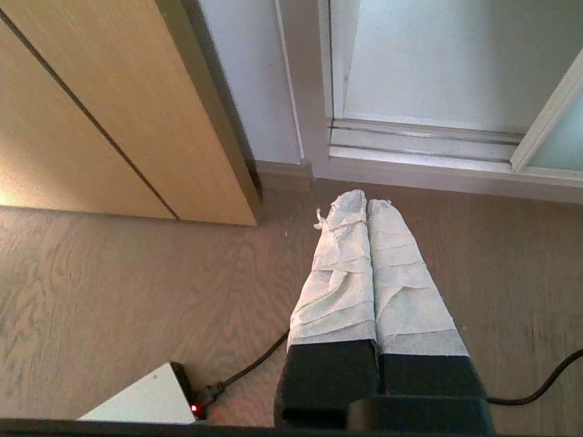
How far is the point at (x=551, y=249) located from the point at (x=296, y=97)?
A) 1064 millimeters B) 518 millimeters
B)
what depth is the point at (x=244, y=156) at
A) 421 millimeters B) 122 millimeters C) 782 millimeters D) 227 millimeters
C)
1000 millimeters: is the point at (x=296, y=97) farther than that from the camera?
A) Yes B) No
B)
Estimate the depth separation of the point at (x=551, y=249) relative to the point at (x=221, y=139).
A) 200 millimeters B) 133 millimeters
B)
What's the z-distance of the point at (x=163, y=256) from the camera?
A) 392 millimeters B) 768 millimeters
B)
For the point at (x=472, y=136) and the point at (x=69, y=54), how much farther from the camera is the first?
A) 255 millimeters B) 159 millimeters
A)
